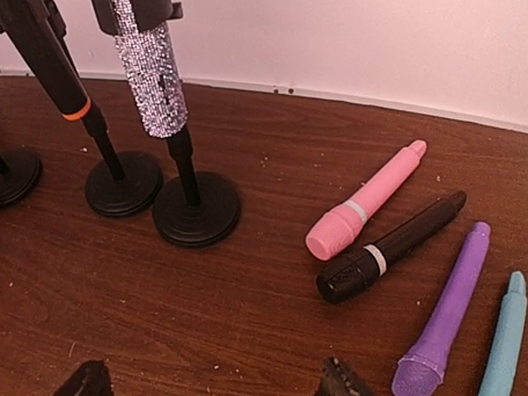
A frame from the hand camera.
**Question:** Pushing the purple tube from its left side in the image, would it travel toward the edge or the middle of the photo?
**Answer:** The edge

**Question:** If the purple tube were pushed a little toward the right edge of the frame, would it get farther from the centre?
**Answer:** Yes

